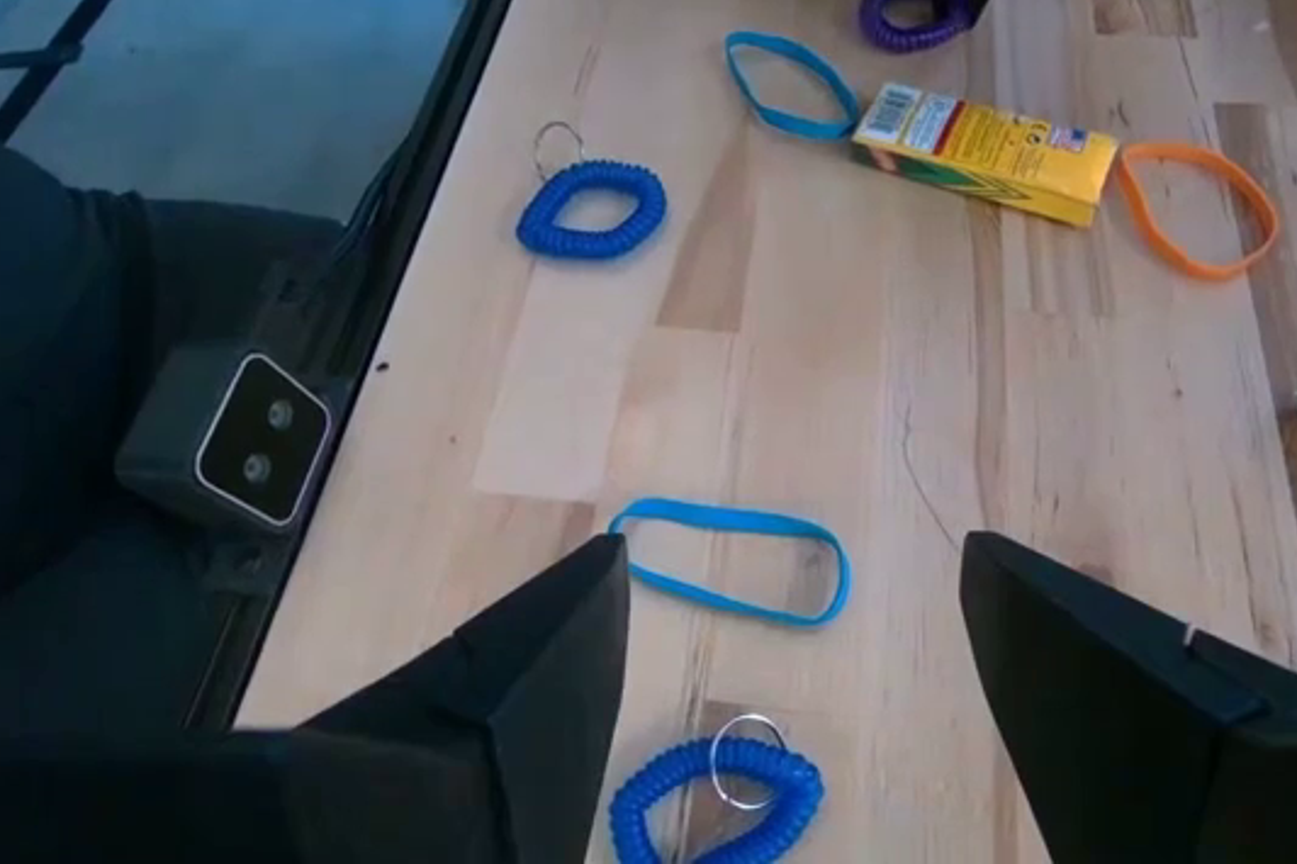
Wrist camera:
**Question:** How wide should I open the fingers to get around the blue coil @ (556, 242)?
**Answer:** 5.4 cm.

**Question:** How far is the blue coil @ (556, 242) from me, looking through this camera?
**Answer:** 29.9 cm.

